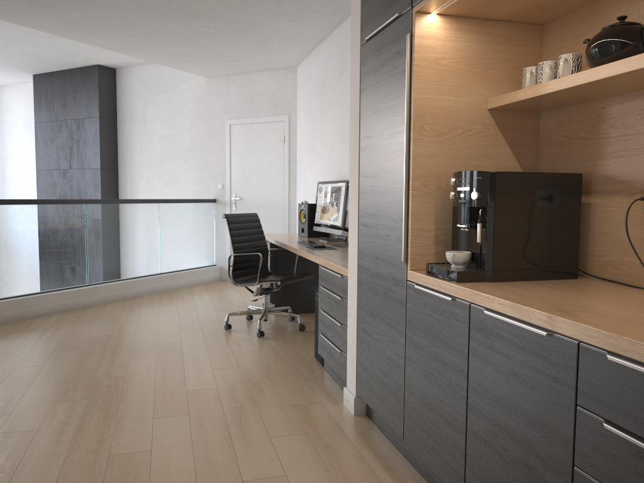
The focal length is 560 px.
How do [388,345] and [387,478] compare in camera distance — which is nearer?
[387,478]

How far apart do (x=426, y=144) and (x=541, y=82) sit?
1.57 feet

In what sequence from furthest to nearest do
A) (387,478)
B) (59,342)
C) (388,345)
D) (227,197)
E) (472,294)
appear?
(227,197) > (59,342) > (388,345) > (387,478) > (472,294)

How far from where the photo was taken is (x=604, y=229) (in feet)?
6.71

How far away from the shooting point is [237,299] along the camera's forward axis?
6205mm

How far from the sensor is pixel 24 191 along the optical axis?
9.51 metres

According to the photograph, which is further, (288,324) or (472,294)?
(288,324)

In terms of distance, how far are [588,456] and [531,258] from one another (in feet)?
2.73

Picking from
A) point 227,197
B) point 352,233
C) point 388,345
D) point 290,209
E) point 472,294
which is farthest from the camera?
point 227,197

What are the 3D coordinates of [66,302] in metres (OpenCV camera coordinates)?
(-2.51, 0.60, 5.47)

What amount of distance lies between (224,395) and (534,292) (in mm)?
2022

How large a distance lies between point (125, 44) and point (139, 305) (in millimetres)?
2710

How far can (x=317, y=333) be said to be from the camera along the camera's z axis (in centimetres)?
382

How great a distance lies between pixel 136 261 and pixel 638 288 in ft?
18.0

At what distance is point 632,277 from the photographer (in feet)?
6.31

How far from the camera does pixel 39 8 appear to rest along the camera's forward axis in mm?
4677

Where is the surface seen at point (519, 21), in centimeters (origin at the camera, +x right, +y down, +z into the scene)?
(82, -91, 231)

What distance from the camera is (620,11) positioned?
196 cm

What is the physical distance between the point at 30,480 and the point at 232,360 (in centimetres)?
176

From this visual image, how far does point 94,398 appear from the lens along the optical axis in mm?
3151

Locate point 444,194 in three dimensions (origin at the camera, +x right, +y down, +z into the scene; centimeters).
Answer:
(51, -19, 229)

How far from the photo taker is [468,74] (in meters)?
2.28

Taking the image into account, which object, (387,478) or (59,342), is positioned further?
(59,342)
